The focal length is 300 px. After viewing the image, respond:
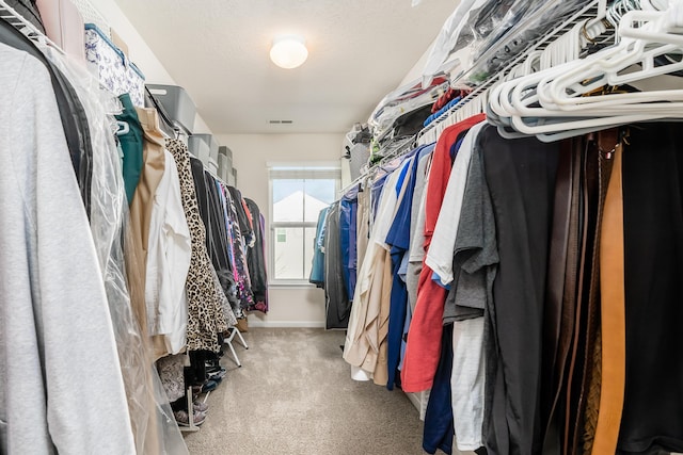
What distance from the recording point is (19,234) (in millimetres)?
417

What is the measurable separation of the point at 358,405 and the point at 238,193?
1.77m

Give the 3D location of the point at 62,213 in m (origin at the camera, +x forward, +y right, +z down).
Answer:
(0.44, -0.41, -0.02)

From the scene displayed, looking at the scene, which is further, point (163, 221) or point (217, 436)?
point (217, 436)

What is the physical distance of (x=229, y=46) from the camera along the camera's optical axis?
6.44 ft

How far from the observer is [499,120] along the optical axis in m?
0.57

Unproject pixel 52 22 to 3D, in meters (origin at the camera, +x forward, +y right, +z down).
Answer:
(0.73, -0.71, -0.50)

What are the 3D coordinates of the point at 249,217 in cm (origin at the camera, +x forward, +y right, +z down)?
(260, -81, -8)

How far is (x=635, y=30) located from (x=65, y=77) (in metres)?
0.91

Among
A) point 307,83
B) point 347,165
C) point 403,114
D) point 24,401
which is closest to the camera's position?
point 24,401

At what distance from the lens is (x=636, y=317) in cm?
56

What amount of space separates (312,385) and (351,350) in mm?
1207

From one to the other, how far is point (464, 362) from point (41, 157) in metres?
0.85

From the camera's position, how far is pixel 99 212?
2.04ft

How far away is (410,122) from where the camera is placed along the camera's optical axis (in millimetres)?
1645

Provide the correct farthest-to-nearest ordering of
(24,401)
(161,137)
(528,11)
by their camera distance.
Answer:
(161,137) > (528,11) > (24,401)

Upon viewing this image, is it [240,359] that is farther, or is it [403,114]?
[240,359]

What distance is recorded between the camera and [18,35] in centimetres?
55

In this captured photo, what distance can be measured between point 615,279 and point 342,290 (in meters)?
1.91

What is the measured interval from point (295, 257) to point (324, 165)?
1.19m

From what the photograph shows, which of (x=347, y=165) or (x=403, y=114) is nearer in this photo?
(x=403, y=114)

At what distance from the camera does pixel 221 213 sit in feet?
5.59

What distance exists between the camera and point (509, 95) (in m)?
0.54
